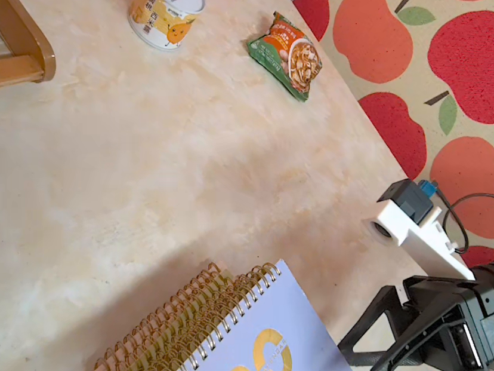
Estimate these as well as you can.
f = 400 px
**More than 7 centimeters wide: is that true of the green snack packet?**
yes

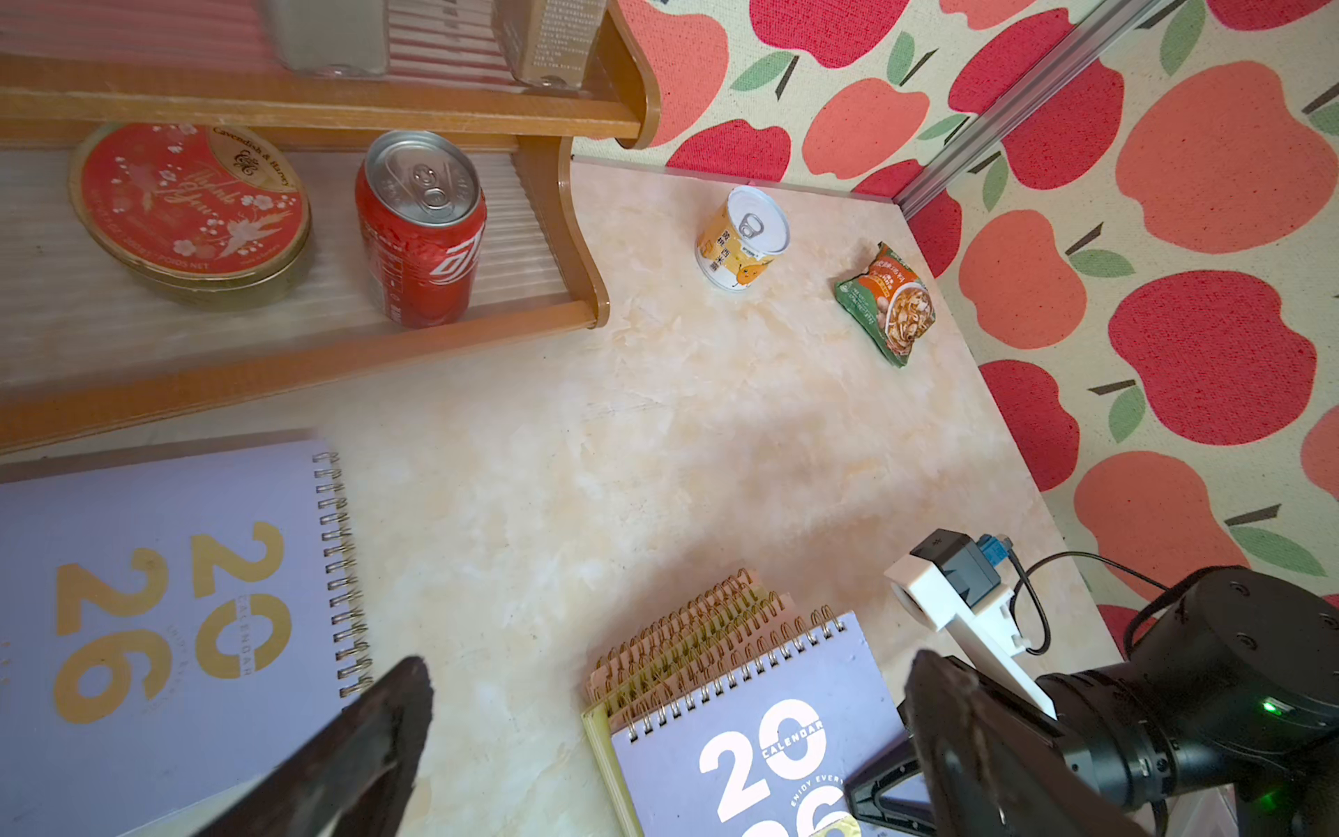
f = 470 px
**More than 3 centimeters wide: is that true of the round tin near [746, 236]?**
yes

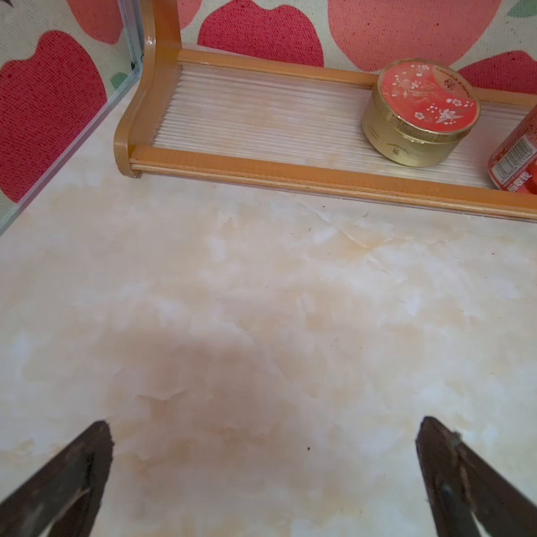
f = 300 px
**More than 7 centimeters wide: is that true of the yellow can?**
yes

